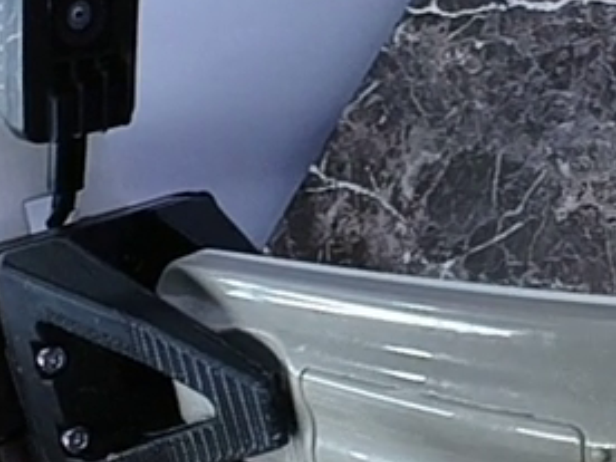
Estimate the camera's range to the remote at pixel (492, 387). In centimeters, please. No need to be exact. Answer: The distance from the camera to the remote at pixel (492, 387) is 11 cm.
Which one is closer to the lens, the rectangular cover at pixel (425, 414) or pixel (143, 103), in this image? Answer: When the rectangular cover at pixel (425, 414) and pixel (143, 103) are compared by distance to the camera, the closer is the rectangular cover at pixel (425, 414).
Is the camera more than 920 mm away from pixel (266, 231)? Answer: No
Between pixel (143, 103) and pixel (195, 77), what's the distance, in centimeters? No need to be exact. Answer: From pixel (143, 103) to pixel (195, 77) it is 5 cm.
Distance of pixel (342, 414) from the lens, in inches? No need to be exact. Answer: The camera sees pixel (342, 414) at a depth of 5 in.
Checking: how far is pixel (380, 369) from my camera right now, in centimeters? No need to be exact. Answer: From the viewpoint of this photo, pixel (380, 369) is 13 cm away.
